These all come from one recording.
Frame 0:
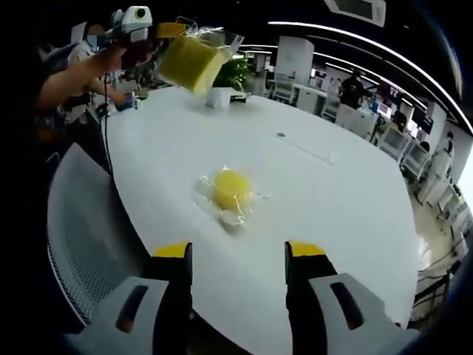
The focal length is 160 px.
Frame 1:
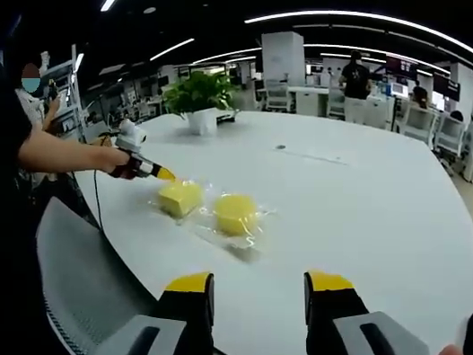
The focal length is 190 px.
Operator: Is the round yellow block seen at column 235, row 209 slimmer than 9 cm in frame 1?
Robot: yes
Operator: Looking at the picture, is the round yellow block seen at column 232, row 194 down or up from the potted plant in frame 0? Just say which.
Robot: down
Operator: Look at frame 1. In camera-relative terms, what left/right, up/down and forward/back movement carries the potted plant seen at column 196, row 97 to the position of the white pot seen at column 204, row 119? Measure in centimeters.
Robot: 1.5 right / 7.2 down / 10.6 forward
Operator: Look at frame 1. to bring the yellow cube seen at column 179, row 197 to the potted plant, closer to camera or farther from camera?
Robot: farther
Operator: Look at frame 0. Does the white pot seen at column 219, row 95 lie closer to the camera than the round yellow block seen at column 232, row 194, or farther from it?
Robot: farther
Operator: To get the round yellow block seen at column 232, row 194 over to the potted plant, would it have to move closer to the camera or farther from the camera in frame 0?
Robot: farther
